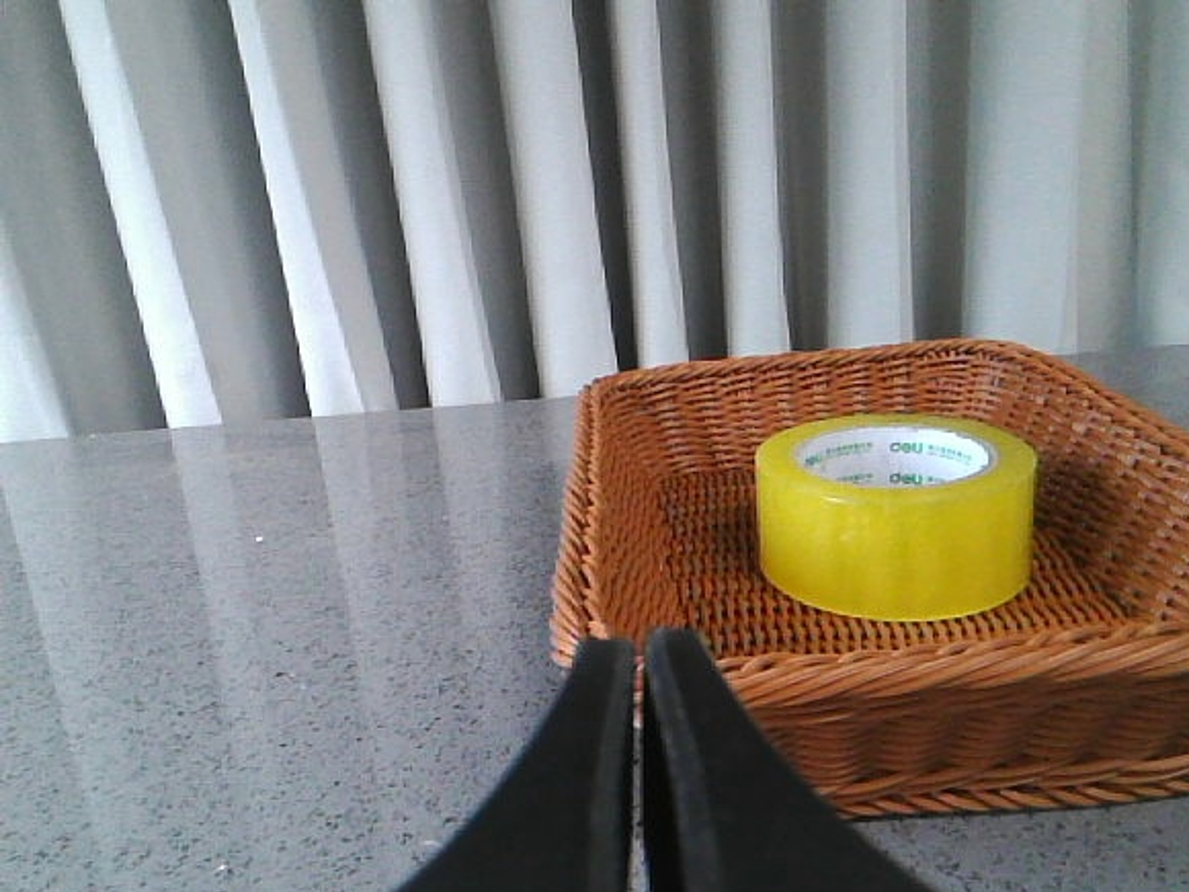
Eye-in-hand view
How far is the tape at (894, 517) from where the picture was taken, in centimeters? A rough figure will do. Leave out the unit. 37
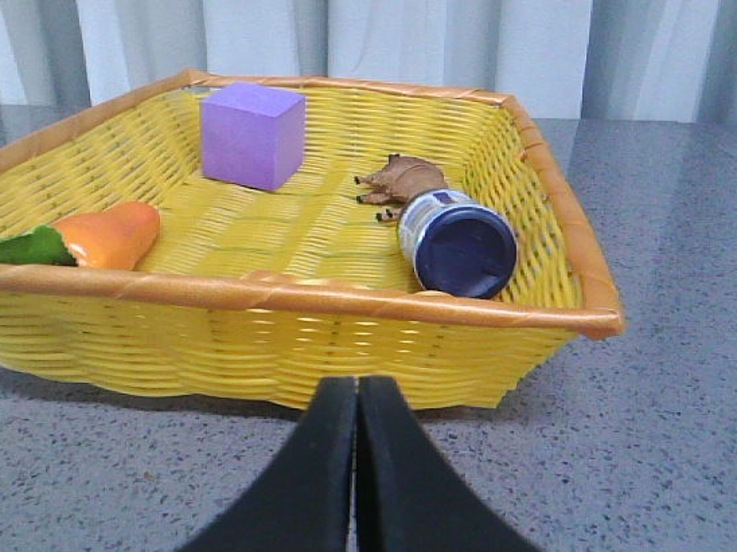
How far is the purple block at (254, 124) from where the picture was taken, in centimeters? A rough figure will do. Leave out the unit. 47
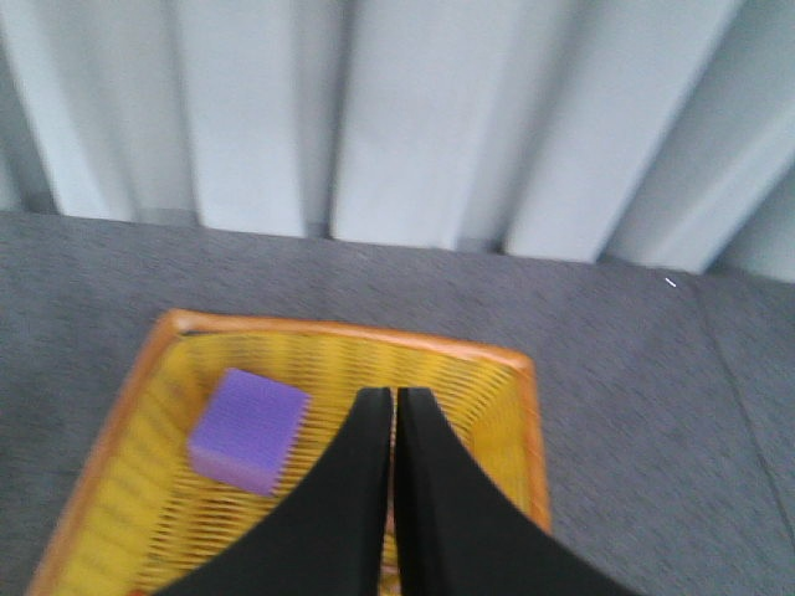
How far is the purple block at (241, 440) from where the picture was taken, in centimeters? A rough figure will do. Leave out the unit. 40
